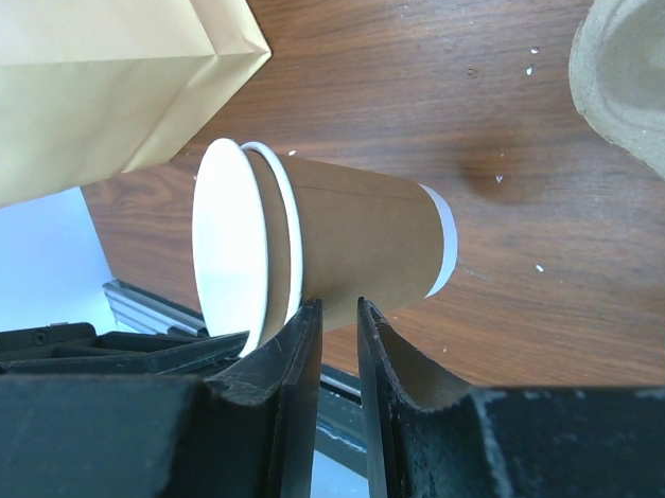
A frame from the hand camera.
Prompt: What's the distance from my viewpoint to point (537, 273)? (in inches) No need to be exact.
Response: 11

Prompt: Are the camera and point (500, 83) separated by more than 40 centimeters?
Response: no

